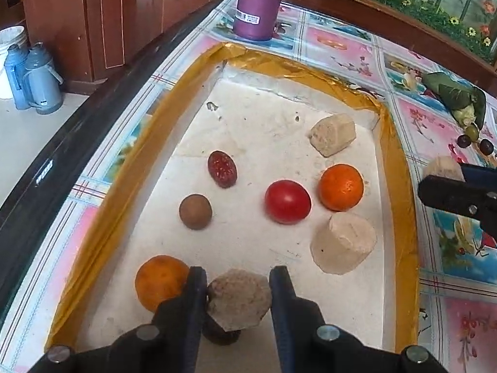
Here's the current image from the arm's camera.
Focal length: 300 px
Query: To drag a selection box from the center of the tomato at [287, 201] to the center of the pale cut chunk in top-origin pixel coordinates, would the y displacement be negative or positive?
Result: positive
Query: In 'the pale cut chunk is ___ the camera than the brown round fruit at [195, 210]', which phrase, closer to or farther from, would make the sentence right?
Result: closer to
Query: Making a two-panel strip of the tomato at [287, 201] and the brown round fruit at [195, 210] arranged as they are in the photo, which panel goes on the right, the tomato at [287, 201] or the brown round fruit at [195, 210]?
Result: the tomato
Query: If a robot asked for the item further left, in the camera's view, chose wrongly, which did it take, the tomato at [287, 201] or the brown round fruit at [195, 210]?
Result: the tomato
